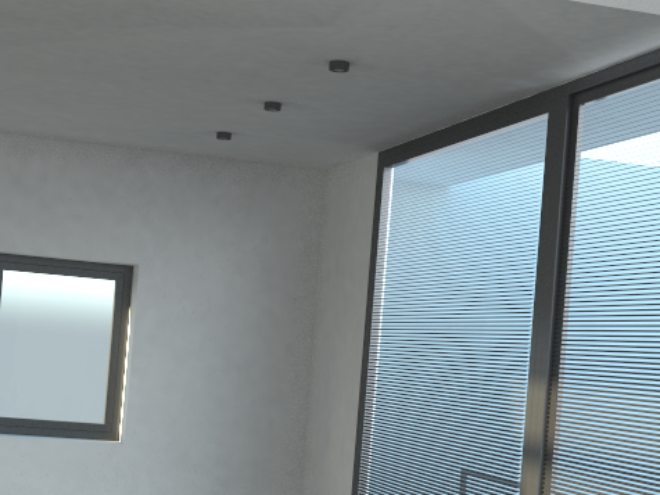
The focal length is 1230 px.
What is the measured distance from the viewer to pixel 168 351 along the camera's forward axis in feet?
24.5

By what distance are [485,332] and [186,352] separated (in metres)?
2.51

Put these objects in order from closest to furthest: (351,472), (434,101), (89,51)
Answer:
(89,51) < (434,101) < (351,472)

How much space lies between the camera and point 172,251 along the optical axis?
7.51 meters

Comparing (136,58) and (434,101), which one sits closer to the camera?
(136,58)

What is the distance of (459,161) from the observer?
602cm

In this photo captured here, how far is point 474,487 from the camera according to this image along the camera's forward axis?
216 inches

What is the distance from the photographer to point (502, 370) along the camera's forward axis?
17.6 feet

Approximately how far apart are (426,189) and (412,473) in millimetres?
1437

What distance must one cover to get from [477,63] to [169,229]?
311 cm

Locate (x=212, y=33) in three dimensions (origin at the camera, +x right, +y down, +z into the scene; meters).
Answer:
(-0.44, -0.80, 4.67)

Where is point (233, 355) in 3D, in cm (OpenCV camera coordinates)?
(-60, 67, 760)

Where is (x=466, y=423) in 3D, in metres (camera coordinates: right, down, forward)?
(0.61, 0.80, 5.61)

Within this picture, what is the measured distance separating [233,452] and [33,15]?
3.72 m

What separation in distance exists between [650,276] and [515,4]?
1.08 metres

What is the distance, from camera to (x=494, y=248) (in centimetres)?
557

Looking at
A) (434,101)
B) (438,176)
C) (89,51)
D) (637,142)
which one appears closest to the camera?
(637,142)

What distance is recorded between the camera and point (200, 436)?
24.6ft

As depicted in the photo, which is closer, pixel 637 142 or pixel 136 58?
pixel 637 142

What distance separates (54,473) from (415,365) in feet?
7.85

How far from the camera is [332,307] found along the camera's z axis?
24.6 feet

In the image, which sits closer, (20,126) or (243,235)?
(20,126)

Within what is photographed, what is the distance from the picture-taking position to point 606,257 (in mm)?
4730
